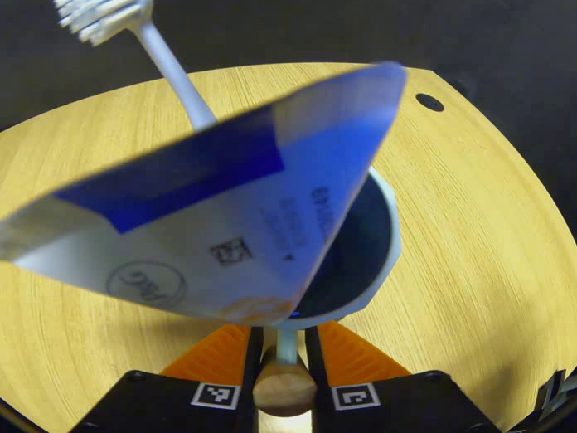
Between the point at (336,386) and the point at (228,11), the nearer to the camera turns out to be the point at (336,386).
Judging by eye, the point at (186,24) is 247 millimeters from the camera.
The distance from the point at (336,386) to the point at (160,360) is 156 millimeters.
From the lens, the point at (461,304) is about 188 millimeters away.
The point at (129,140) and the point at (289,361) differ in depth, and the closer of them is the point at (289,361).
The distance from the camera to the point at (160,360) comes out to 156 millimeters.
